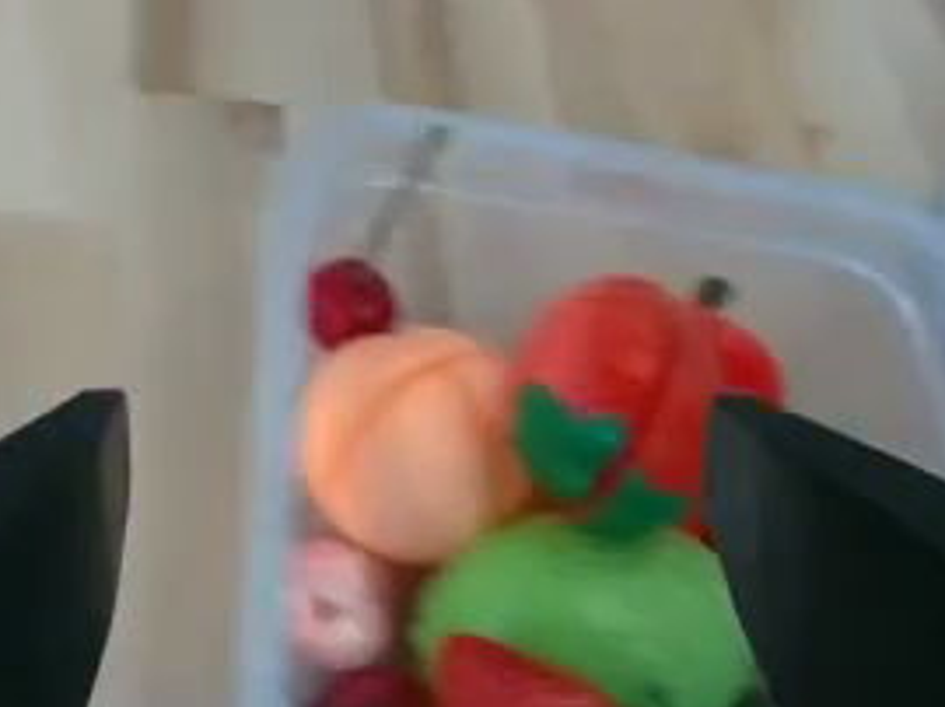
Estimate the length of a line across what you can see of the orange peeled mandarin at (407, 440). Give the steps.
Real size ≈ 4.8 cm
Endpoints: (387, 332), (430, 563)
Size in pixels = √((430 − 387)² + (563 − 332)²) = 235 px
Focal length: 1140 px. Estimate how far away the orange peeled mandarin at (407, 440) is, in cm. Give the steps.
Distance = focal length × real size / size in pixels = 1140 × 4.8 / 235 = 23.3 cm
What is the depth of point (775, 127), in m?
0.369
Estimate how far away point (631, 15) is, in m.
0.384
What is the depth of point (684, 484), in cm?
21.1
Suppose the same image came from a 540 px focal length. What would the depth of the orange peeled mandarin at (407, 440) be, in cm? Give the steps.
Distance = focal length × real size / size in pixels = 540 × 4.8 / 235 = 11.0 cm
